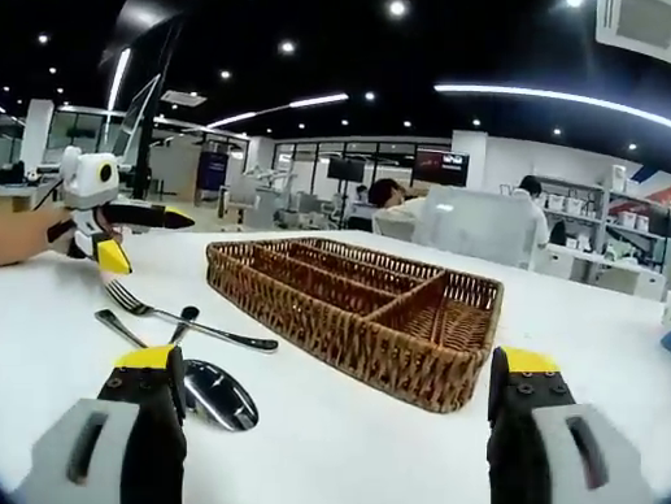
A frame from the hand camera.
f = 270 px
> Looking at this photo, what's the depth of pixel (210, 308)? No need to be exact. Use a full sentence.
The range from the camera to pixel (210, 308) is 29 centimetres.
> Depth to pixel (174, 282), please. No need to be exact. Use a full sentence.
From the lens, pixel (174, 282) is about 33 centimetres away.
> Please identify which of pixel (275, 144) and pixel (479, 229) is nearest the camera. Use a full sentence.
Of pixel (479, 229) and pixel (275, 144), the one nearer the lens is pixel (479, 229).
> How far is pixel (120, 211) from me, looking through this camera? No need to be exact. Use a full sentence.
The depth of pixel (120, 211) is 28 centimetres.
